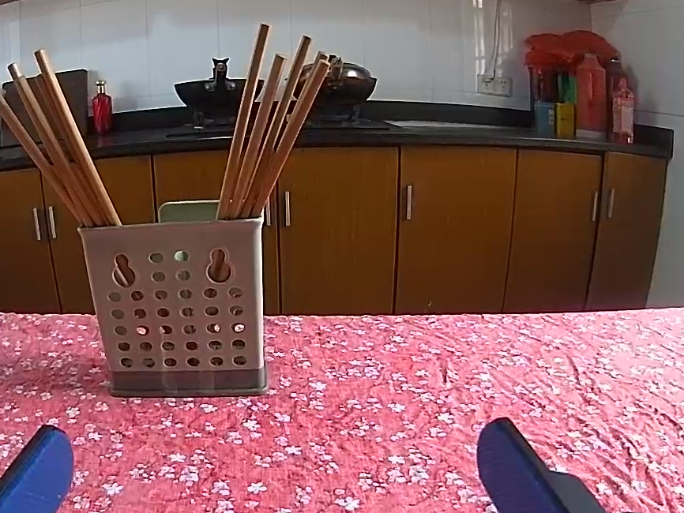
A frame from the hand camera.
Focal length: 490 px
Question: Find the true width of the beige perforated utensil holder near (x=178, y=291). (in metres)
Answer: around 0.127 metres

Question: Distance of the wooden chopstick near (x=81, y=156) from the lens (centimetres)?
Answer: around 29.5 centimetres

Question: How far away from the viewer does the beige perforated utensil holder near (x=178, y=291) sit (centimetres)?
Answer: around 35.0 centimetres

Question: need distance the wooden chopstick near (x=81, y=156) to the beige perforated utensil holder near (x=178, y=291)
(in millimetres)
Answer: around 119 millimetres

